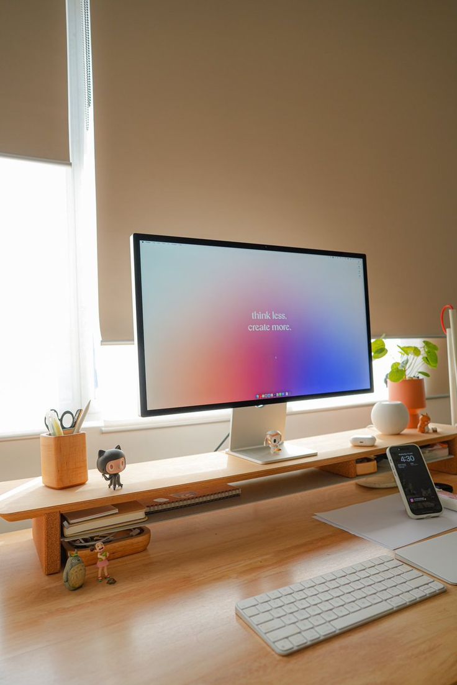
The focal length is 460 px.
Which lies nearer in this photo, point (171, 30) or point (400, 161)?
point (171, 30)

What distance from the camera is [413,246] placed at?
2275 mm

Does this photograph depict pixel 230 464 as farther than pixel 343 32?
No

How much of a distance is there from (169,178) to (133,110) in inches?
10.2

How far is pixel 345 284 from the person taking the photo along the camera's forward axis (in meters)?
1.27

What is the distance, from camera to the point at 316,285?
1223 millimetres

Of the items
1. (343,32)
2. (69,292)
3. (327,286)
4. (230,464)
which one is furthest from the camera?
(343,32)

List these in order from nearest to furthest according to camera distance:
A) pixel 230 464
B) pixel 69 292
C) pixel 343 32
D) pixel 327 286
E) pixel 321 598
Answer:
pixel 321 598
pixel 230 464
pixel 327 286
pixel 69 292
pixel 343 32

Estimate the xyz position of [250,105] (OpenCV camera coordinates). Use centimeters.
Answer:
(9, -95, 187)

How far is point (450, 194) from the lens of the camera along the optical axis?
7.97ft

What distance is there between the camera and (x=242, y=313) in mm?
1099

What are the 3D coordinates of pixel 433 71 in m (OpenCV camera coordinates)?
(1.07, -1.41, 2.42)

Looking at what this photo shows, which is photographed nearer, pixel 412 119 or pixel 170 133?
pixel 170 133

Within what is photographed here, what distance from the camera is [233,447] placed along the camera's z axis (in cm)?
115

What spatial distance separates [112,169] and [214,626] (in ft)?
4.62

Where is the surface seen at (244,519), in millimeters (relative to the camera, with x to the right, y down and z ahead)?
(36, 402, 1054)

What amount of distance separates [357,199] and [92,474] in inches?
67.0

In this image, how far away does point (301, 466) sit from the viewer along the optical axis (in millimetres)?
1051

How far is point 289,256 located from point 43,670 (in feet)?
3.12

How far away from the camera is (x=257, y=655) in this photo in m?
0.58

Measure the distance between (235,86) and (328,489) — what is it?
60.9 inches

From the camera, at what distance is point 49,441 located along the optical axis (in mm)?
898

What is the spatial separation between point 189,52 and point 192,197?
0.55 metres
